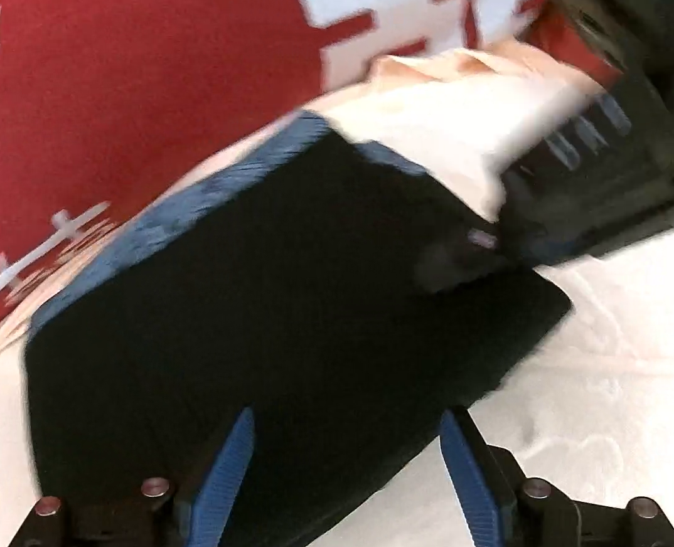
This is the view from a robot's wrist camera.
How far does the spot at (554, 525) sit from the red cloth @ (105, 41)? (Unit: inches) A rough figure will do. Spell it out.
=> Fourteen inches
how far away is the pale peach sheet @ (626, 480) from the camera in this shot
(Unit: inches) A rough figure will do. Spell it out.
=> Seven inches
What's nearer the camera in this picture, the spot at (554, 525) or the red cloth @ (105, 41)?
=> The spot at (554, 525)
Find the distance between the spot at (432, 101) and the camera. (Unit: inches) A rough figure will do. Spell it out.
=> Fifteen inches
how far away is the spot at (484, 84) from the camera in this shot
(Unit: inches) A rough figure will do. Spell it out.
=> Fifteen inches
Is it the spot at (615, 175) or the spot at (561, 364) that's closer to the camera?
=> The spot at (615, 175)
